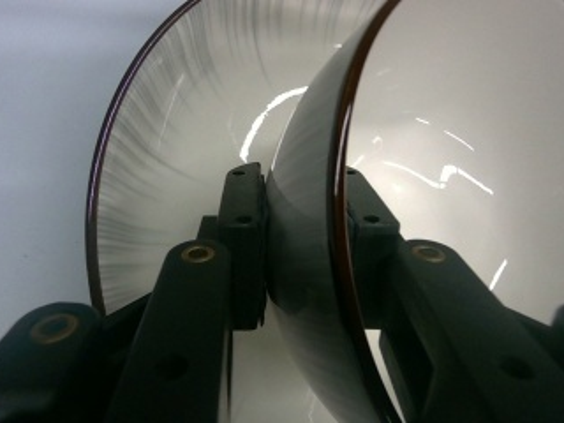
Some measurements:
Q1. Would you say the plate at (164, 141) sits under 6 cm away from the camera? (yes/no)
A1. No.

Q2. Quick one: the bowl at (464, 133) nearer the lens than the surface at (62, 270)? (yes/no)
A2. No.

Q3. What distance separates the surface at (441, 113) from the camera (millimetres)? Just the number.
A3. 129

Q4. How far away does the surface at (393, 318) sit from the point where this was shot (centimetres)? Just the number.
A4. 7.0

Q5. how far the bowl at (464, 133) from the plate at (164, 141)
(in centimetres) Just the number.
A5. 9.8

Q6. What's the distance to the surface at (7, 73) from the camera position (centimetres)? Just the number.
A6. 10.4

